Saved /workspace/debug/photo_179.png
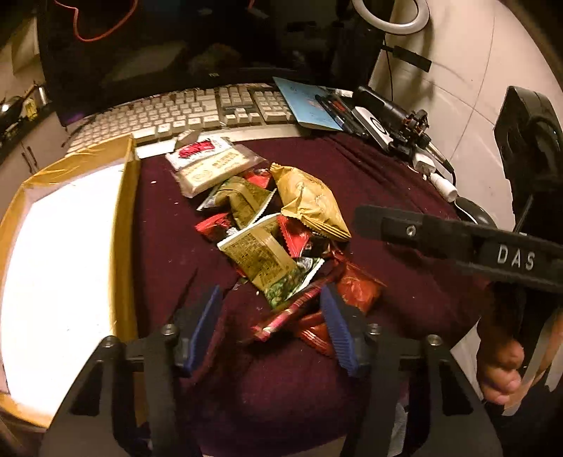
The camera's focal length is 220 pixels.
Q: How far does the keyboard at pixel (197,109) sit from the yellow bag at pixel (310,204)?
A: 27.5 cm
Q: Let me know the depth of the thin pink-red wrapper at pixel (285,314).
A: 12.9 cm
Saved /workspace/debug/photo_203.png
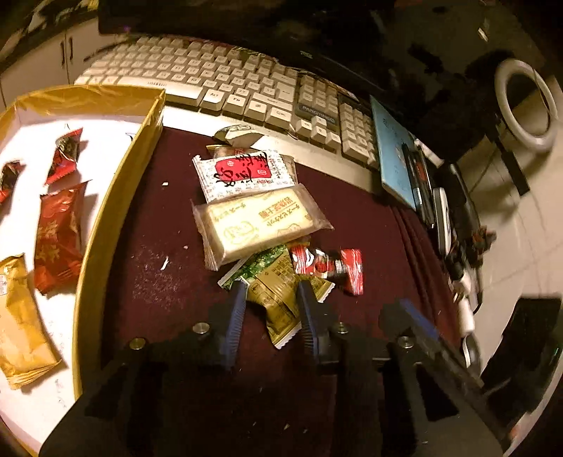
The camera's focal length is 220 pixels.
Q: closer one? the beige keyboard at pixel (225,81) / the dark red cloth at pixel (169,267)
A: The dark red cloth
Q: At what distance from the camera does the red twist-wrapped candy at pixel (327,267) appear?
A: 15.3 cm
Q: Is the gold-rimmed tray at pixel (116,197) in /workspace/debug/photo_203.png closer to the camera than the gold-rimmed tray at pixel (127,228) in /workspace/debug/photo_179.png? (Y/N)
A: Y
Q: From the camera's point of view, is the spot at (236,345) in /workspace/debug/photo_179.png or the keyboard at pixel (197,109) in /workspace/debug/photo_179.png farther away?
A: The keyboard at pixel (197,109) in /workspace/debug/photo_179.png
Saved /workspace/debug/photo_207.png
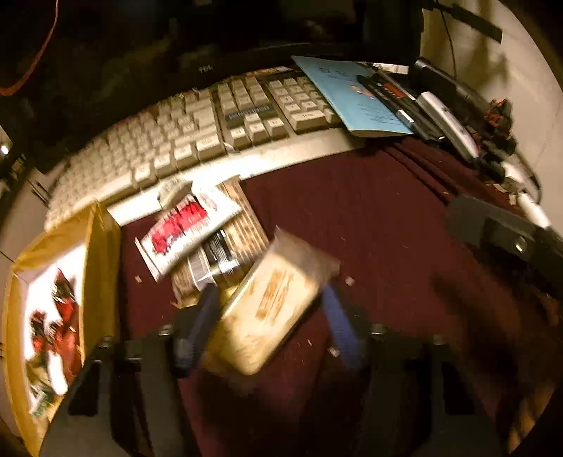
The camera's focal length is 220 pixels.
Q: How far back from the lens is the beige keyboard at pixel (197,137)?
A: 19.6 cm
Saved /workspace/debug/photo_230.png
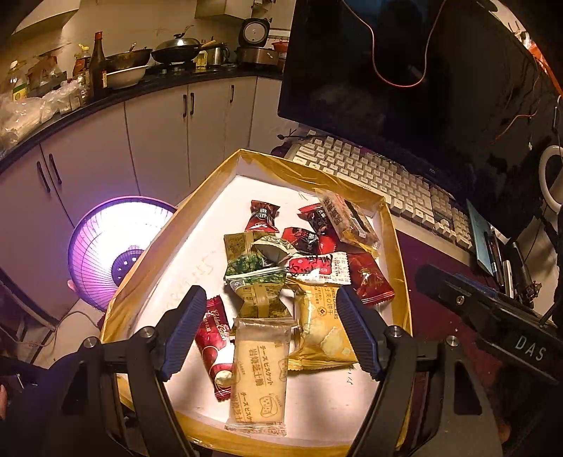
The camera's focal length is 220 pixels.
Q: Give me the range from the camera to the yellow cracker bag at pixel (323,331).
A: 15.2 cm
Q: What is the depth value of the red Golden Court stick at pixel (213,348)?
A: 14.1 cm
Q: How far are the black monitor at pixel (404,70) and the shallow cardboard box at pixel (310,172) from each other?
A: 27.3 cm
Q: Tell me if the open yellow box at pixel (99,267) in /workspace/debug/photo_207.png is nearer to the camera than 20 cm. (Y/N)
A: Y
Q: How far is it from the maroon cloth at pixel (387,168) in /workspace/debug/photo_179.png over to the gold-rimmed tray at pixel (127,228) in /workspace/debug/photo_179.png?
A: 32.6 cm
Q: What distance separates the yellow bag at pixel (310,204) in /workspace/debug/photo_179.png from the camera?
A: 16.4 cm
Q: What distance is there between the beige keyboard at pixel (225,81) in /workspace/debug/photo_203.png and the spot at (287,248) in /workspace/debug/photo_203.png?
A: 20.4 cm
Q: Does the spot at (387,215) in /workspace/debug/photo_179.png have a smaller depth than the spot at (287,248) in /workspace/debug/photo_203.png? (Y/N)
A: Y
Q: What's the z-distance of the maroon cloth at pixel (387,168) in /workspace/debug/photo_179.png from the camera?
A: 27.3 cm
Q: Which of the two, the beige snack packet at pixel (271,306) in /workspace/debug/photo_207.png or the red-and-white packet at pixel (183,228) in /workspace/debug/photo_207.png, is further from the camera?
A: The red-and-white packet
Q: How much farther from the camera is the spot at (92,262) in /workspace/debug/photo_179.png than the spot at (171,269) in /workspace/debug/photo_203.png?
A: 2.0 cm
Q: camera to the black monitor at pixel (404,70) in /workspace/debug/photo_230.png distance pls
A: 24.8 cm
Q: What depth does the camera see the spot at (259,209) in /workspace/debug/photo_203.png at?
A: 14.2 cm
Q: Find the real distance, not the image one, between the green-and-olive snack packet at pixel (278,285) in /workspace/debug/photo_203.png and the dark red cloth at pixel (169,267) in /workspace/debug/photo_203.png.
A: 7.2 cm
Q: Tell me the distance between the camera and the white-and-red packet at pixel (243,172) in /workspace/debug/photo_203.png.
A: 15.0 cm
